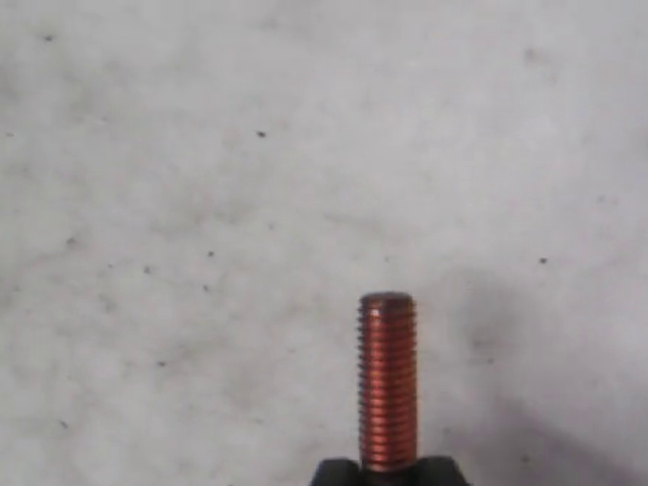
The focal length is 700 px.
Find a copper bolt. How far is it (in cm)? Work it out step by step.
Position in the image: (387, 312)
Edges: (388, 292), (388, 470)
Span in pixels = 470 - 292 = 178 px
Actual span ≈ 2.7 cm
Distance from the camera = focal length · actual span / span in pixels = 700 · 2.7 / 178 = 10.6 cm
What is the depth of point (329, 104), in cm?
13.3
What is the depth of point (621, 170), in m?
0.118
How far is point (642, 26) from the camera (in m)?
0.112
